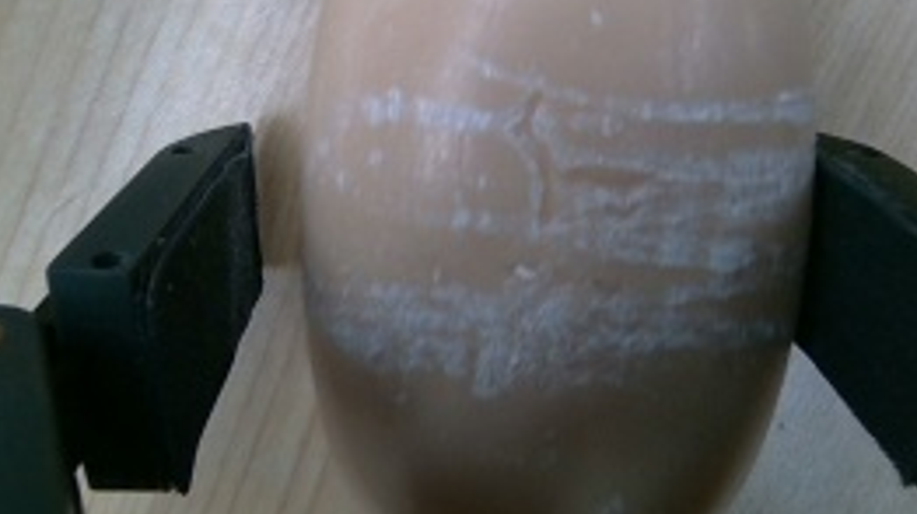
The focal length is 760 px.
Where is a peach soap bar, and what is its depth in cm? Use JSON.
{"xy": [558, 180], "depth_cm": 7.1}
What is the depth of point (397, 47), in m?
0.073
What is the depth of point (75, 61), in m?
0.106
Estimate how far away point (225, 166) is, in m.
0.084
